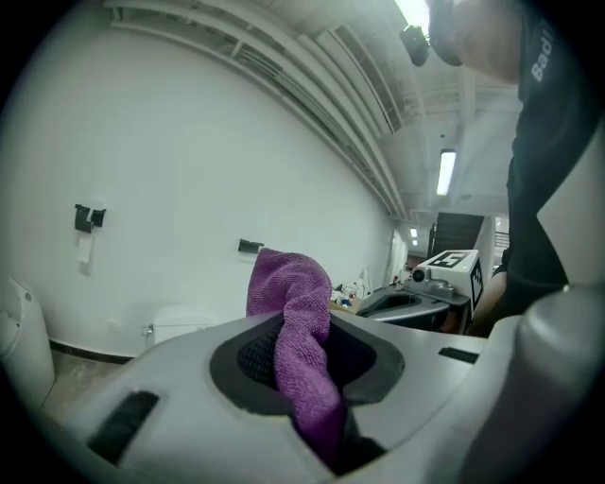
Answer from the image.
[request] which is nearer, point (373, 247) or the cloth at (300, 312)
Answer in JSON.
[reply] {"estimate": "cloth at (300, 312)"}
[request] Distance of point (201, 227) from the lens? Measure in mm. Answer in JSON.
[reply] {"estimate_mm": 858}
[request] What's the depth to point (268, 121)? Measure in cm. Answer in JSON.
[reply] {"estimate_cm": 105.4}
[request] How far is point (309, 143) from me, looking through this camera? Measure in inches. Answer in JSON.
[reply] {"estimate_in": 55.5}
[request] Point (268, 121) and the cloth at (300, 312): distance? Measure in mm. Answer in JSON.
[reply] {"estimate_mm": 1527}
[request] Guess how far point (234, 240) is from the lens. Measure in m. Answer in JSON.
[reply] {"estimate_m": 1.029}
